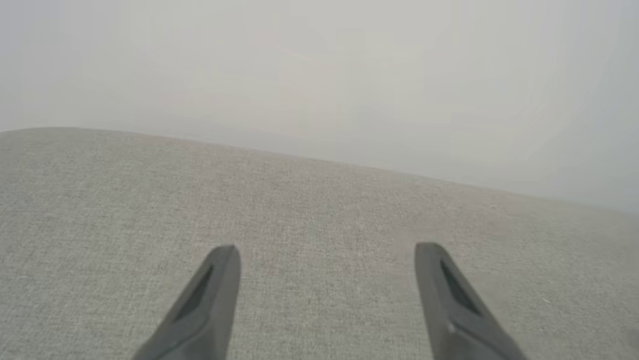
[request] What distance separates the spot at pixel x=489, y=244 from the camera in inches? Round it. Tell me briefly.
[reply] Looks like 12 inches.
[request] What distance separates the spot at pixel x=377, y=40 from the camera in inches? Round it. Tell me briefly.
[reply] Looks like 21 inches.
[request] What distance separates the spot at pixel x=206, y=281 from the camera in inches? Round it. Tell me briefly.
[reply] Looks like 4 inches.
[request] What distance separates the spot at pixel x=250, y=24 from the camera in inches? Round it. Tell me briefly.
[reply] Looks like 20 inches.
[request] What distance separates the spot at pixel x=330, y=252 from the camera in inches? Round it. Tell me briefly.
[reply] Looks like 11 inches.
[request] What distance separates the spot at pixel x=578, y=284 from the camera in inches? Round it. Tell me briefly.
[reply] Looks like 11 inches.
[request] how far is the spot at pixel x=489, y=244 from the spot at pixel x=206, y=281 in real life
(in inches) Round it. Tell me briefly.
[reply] Estimated: 10 inches.
